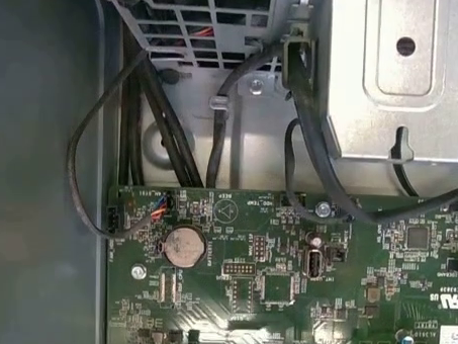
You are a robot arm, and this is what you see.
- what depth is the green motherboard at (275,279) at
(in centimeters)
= 21.3
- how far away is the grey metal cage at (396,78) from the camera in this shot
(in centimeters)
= 12.7
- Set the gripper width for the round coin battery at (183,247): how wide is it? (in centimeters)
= 2.2
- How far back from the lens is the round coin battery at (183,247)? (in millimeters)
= 204
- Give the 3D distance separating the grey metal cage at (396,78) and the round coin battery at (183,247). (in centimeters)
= 12.8
